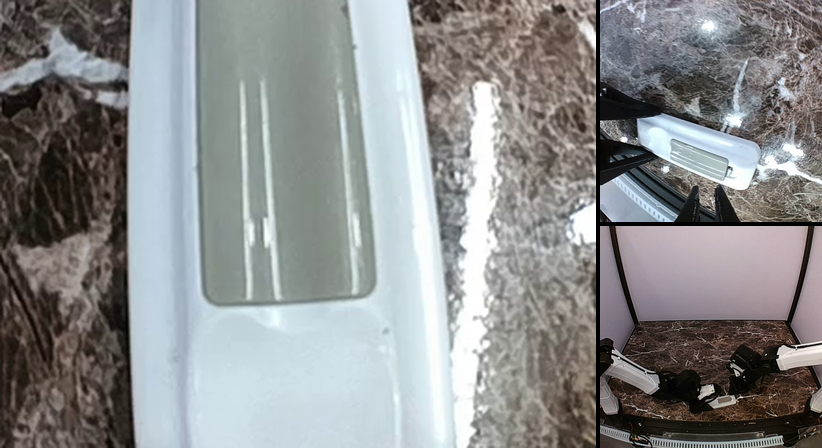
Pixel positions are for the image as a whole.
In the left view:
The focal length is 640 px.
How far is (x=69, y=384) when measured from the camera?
0.104 metres

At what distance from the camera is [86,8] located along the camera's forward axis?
0.119 m

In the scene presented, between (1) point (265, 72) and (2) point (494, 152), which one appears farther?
(2) point (494, 152)

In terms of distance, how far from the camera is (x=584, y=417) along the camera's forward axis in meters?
0.108

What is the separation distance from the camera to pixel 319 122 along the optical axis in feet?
0.296

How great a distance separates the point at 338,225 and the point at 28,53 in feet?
0.240

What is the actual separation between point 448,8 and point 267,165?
6.0 centimetres

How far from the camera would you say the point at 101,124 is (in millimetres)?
114

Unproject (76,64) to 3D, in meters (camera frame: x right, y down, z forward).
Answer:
(-0.043, -0.030, 0.116)

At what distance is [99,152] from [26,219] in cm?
1.8

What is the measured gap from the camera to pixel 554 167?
0.117m

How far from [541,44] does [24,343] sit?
0.116 metres

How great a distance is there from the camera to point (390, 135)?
96 mm

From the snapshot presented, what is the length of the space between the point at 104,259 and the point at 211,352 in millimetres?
33

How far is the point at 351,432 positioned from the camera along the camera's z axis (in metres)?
0.086

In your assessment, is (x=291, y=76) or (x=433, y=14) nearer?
(x=291, y=76)

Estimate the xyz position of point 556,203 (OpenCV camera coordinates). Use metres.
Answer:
(0.049, -0.003, 0.116)

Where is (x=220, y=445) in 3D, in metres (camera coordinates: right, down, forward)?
(-0.010, 0.031, 0.084)

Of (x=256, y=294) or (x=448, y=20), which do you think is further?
(x=448, y=20)

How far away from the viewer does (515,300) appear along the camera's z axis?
11.2cm

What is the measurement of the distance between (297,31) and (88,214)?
5.0 cm
